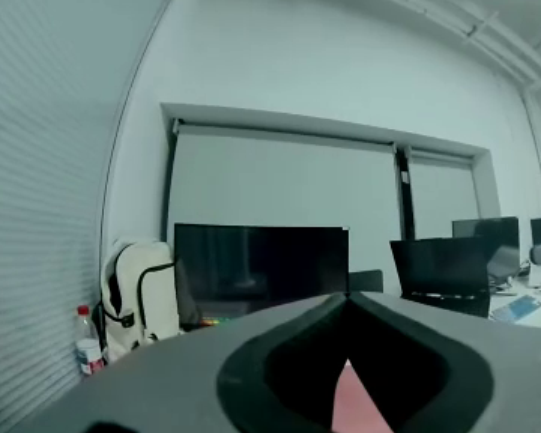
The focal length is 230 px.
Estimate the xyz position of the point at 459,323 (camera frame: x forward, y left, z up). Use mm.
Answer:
(56, -59, -39)

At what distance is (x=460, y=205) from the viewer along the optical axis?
132.0 cm

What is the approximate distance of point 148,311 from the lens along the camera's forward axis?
638mm

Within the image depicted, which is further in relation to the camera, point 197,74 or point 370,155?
point 370,155

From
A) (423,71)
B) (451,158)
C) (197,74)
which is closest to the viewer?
(197,74)

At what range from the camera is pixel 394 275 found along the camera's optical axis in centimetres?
119.5

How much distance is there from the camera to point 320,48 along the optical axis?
1136 millimetres

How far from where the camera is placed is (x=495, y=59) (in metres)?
1.128

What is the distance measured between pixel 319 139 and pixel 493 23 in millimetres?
1858

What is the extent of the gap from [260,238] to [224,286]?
20.9cm

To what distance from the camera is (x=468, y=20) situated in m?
0.945

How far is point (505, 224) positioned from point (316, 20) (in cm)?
178.9

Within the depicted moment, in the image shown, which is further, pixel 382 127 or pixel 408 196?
pixel 408 196

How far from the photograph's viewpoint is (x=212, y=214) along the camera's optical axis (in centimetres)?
117.0

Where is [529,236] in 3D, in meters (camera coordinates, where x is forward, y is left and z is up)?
(1.134, -2.123, -0.276)

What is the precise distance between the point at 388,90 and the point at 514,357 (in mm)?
1526

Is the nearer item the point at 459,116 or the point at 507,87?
the point at 459,116

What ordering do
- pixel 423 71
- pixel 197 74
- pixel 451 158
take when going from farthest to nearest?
1. pixel 451 158
2. pixel 423 71
3. pixel 197 74

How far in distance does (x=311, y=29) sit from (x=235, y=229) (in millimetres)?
1310

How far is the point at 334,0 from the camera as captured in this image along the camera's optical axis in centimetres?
119.7

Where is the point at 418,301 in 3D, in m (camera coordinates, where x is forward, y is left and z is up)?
(0.751, -0.553, -0.358)

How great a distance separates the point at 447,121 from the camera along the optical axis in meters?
1.159

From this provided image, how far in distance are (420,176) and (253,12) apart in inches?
61.88
